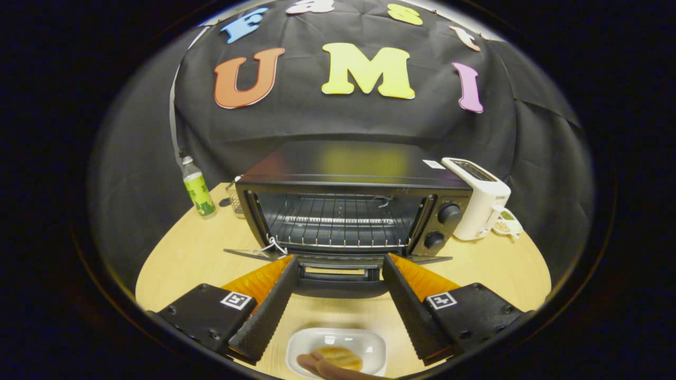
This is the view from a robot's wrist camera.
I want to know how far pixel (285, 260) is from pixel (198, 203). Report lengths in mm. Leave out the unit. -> 391
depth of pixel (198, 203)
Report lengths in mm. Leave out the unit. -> 341
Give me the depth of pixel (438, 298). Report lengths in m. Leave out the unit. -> 0.063
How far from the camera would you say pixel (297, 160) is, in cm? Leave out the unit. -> 24.9
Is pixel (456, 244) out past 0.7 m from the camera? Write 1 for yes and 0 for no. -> 0
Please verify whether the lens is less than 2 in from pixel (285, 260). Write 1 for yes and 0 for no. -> 0
